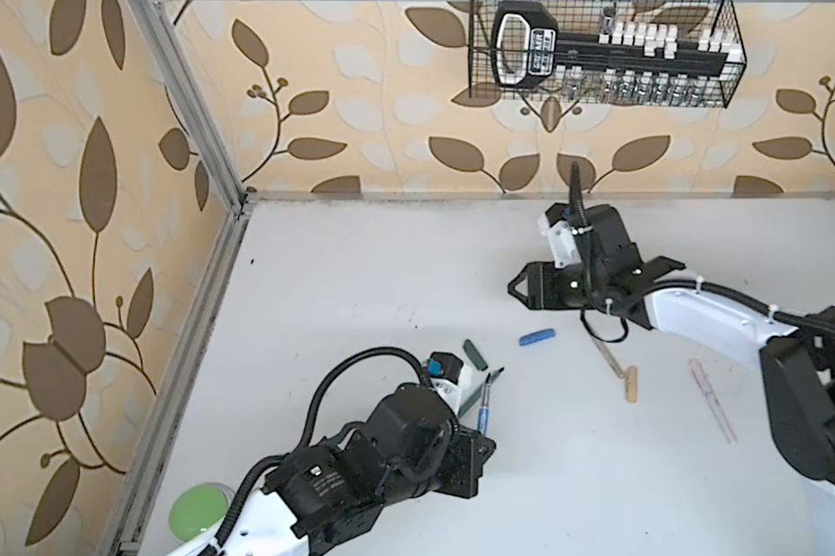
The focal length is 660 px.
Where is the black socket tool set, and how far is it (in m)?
(527, 46), 0.848 m
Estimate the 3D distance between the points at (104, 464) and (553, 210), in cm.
70.1
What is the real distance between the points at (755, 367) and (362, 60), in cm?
77.2
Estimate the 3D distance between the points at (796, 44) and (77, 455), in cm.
116.0
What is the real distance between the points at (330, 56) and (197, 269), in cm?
45.4
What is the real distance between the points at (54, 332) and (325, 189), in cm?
55.4
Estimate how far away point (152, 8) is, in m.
0.953
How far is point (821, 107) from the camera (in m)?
1.109
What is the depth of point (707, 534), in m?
0.847
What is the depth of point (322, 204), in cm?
122.4
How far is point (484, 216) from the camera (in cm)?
121.6
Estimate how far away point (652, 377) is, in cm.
98.3
